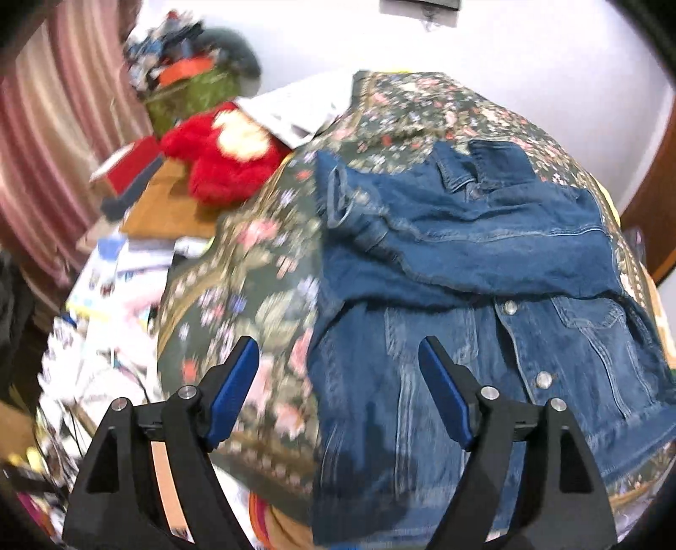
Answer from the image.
1. Give me the depth of the dark floral cover at pixel <261, 262>. [centimetres] Just the number.
24.4
2. Which one is closer to the lens, the blue denim jacket at pixel <464, 262> or the red plush toy at pixel <223, 156>, in this image?
blue denim jacket
3. Pixel <316, 251> is it farther from camera than pixel <392, 370>? True or false?
true
4. Which is farther away in this picture, pixel <497, 322> or pixel <252, 396>?
pixel <497, 322>
